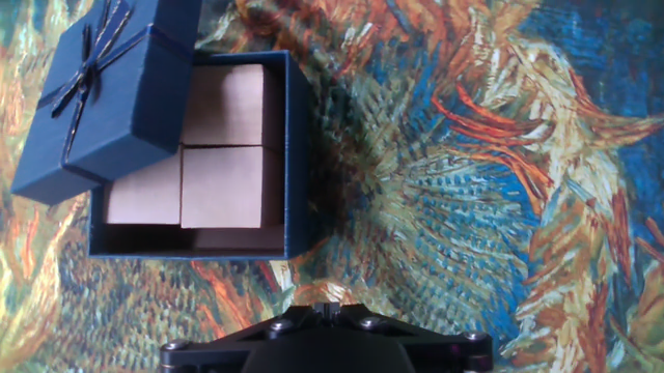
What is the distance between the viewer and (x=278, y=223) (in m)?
0.360

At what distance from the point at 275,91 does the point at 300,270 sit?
14.6cm

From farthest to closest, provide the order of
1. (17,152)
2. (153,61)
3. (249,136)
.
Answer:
(17,152) > (249,136) > (153,61)

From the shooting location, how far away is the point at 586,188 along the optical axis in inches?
14.19

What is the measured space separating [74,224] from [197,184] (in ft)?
0.517

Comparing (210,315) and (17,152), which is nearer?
(210,315)

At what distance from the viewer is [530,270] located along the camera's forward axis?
0.360 meters

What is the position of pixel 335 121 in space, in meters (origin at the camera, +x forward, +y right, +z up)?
(0.390, 0.000, 0.051)

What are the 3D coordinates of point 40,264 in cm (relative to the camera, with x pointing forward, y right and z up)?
(41.8, -26.1, -7.3)

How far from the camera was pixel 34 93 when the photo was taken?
0.430m

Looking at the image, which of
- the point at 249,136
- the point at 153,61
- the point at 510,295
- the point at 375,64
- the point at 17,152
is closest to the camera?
the point at 153,61

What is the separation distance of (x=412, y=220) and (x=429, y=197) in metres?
0.023

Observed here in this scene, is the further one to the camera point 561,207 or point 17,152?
point 17,152

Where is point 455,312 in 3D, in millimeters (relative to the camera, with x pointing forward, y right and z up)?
(366, 94, -101)

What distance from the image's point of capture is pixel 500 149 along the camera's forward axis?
0.370 meters

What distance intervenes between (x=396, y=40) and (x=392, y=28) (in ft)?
0.037

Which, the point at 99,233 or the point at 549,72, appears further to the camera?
the point at 549,72

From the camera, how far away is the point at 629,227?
1.165 ft

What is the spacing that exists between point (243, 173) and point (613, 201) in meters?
0.279

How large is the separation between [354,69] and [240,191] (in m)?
0.140

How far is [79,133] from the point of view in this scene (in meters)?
0.308

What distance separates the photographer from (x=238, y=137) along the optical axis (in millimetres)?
338

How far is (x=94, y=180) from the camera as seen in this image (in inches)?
12.67
